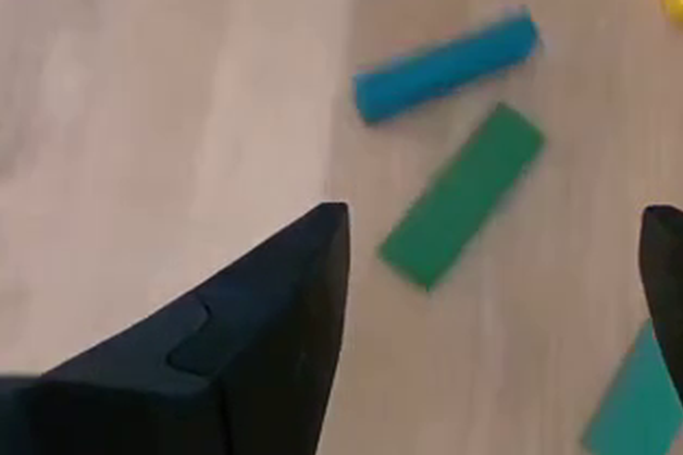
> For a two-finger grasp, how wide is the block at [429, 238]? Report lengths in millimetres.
24 millimetres
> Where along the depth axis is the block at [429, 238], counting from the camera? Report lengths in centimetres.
25.6 centimetres
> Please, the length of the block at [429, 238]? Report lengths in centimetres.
7.4 centimetres
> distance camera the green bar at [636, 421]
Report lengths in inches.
9.9 inches
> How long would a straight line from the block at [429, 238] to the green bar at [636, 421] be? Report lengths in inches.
3.9 inches
